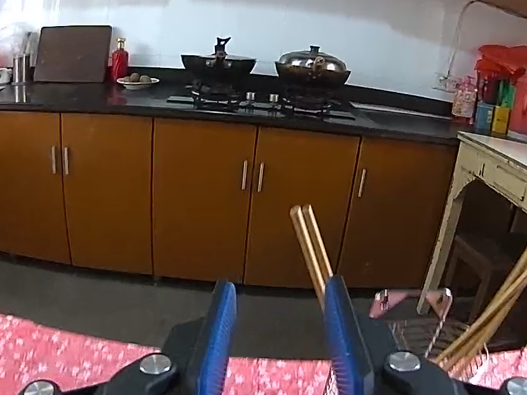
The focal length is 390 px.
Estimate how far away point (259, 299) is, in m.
1.577
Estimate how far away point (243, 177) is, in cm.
141.1
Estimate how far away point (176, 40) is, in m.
1.734
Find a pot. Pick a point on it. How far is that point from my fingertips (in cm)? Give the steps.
Where the fingertips would meet: pixel (280, 293), depth ~ 13.1 cm
Pot: pixel (308, 68), depth ~ 147.3 cm
Ahead = object depth - fingertip depth = 147.3 - 13.1 = 134.2 cm
Right of the fingertips ~ 10.5 cm
Down from the fingertips ~ -50.9 cm
Distance = sqrt(ahead**2 + right**2 + down**2) = sqrt(134.2**2 + 10.5**2 + (-50.9)**2) = 143.9 cm
